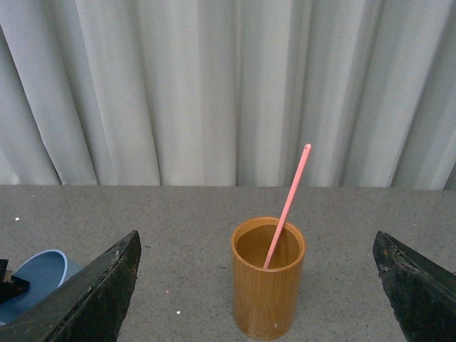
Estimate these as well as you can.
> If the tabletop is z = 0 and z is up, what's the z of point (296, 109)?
16.5 centimetres
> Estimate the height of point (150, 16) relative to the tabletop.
33.7 centimetres
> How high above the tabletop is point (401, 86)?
22.2 centimetres
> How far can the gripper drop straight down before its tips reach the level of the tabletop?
28.0 centimetres
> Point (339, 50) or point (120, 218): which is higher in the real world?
point (339, 50)
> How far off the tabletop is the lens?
35.1 centimetres
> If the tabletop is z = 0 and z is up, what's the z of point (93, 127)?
13.4 centimetres
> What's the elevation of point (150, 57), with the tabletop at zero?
27.0 centimetres
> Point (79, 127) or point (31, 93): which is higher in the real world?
point (31, 93)
